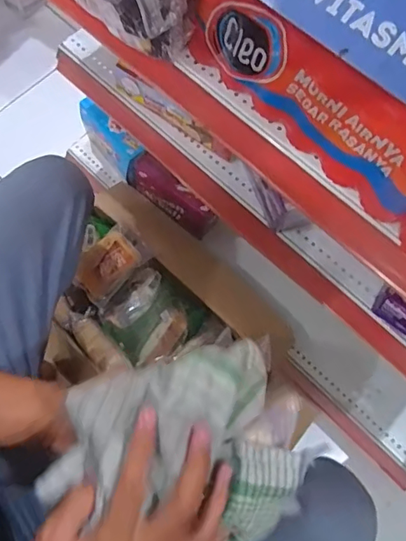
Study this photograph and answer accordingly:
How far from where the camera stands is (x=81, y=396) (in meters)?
0.360

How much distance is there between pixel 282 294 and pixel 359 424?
249 millimetres

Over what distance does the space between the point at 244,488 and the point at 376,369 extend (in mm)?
609

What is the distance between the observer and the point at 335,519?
0.549 metres

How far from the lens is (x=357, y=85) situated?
0.422 metres

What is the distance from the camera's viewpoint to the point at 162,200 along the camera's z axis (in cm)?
89.6

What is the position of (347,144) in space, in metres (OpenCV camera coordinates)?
(0.133, -0.120, 0.468)

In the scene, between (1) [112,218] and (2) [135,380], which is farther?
(1) [112,218]

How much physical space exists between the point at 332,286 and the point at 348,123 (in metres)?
0.304

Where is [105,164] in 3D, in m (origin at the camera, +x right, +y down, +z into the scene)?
(-0.205, -0.225, 1.000)

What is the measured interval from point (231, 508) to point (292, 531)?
0.173m

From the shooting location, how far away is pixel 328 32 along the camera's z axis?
31.4 cm

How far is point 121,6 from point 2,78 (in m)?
0.865

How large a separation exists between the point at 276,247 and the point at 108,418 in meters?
0.440

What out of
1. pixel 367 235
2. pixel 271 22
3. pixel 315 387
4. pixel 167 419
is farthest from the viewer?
pixel 315 387

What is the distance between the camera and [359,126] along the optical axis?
44.5cm

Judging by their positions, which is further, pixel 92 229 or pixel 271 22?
pixel 92 229

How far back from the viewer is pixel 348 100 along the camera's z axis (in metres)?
0.436

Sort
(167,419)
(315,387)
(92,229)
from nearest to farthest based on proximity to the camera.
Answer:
(167,419) < (92,229) < (315,387)

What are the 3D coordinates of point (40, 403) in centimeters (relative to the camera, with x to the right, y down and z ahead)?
(-13.6, 10.7, 41.3)

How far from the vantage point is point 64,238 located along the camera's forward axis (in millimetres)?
591

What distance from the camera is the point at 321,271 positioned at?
707 millimetres

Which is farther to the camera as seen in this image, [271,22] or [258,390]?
[271,22]
